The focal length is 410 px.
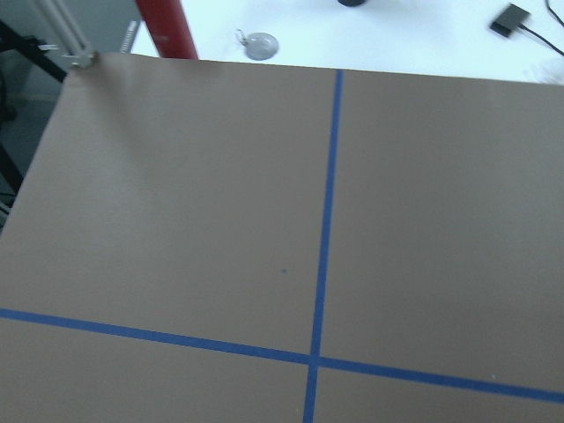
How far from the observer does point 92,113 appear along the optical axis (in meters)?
0.55

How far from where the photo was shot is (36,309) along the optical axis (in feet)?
1.49

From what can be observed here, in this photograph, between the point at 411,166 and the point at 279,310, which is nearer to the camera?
the point at 279,310

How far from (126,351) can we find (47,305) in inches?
4.30

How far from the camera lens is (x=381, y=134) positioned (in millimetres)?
519

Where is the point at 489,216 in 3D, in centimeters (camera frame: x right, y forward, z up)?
(23.8, 47.0, -0.4)

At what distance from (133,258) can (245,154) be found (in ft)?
0.60

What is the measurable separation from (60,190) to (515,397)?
55.8 cm

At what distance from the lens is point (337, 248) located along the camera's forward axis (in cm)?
46.5

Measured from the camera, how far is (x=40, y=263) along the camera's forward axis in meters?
0.47

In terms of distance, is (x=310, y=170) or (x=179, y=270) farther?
(x=310, y=170)

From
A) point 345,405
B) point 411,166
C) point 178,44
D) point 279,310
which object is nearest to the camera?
point 345,405

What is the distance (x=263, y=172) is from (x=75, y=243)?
0.24m

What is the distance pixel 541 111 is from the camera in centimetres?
52.1

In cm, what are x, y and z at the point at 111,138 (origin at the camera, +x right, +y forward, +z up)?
(-22.4, 53.6, 9.8)

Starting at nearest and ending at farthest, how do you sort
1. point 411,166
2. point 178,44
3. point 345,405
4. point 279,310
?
point 345,405, point 279,310, point 411,166, point 178,44

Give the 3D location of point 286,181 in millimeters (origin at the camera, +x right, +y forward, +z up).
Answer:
(6, 500, 38)

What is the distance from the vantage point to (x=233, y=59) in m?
0.63

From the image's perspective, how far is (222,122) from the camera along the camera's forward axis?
1.764 feet

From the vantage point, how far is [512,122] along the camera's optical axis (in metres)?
0.52

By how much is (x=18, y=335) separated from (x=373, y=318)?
384mm

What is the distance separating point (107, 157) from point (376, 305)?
37.9 cm

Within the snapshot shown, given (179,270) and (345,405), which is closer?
(345,405)
